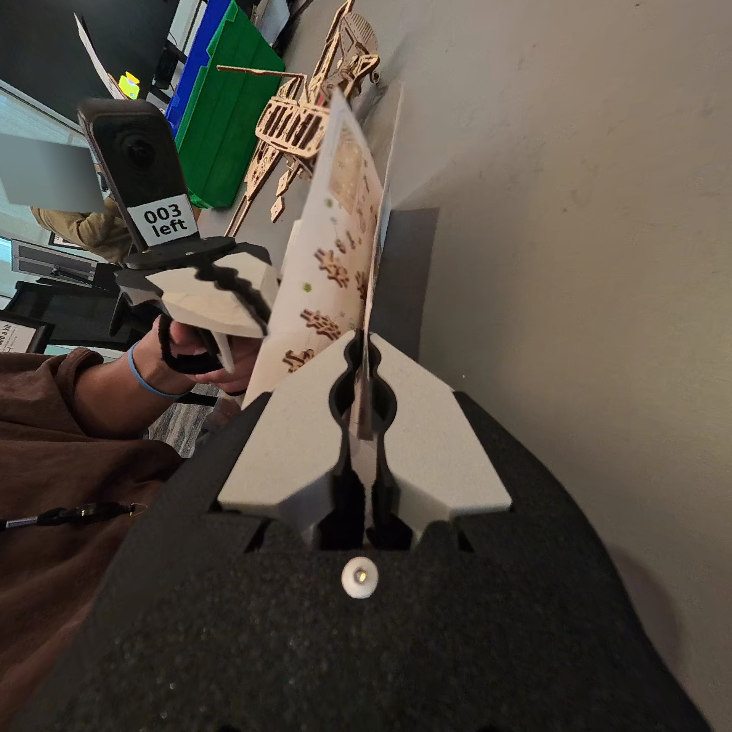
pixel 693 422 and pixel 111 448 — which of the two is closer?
pixel 693 422

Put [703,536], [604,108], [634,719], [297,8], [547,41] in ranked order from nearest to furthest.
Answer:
[634,719]
[703,536]
[604,108]
[547,41]
[297,8]

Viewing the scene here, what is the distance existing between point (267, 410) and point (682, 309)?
139mm

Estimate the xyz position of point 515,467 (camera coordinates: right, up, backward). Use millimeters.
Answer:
(35, -24, -72)

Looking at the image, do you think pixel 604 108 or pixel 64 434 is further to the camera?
pixel 64 434

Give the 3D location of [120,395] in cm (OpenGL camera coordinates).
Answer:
(-26.6, -3.2, -33.3)

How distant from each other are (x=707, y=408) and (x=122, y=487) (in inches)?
17.67

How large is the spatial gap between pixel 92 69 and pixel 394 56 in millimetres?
3946

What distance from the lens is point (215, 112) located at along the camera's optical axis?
0.507m

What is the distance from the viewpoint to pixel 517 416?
0.430ft

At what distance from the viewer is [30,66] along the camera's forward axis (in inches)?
95.29

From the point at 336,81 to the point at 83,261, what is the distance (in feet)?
6.609

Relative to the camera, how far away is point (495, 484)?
2.69 inches

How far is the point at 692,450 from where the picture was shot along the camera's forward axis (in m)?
0.093

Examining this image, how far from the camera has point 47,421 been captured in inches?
12.39

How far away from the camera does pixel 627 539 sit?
0.098 metres

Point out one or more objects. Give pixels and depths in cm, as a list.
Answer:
- grey bench [574,198]: 13.7 cm
- booklet page [336,253]: 14.7 cm
- green bin [225,114]: 51.8 cm
- wooden model [309,114]: 25.8 cm

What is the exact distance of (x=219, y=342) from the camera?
174mm
